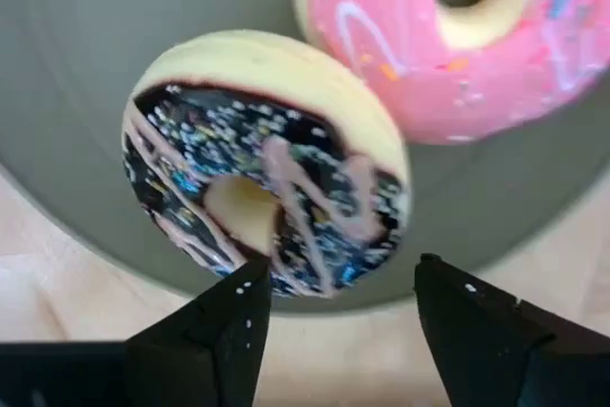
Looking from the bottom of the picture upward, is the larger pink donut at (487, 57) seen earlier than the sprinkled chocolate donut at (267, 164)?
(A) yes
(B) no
(B) no
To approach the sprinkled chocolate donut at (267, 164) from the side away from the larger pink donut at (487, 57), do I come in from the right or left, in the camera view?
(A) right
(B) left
(B) left
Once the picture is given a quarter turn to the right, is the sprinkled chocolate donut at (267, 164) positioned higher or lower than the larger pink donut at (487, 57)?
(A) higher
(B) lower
(A) higher
